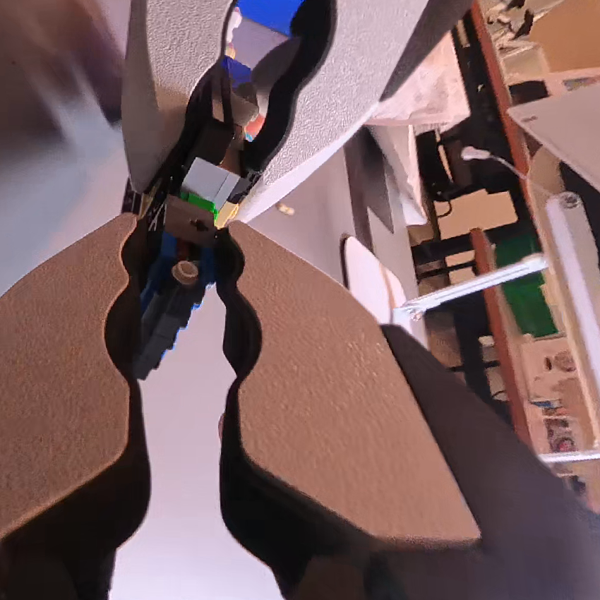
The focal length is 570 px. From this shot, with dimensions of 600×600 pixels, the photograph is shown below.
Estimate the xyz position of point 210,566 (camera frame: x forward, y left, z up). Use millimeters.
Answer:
(243, 42, -111)

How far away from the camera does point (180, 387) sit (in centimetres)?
24.8

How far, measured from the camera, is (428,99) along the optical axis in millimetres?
570

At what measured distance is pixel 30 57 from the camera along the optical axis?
0.658 ft

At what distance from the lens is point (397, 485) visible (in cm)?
7.5

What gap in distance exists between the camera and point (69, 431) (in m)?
0.072

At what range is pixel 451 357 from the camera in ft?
10.975

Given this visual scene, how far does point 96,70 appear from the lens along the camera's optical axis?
0.781ft

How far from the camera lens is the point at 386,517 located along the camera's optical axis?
0.070 meters

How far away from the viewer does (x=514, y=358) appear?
1.740m
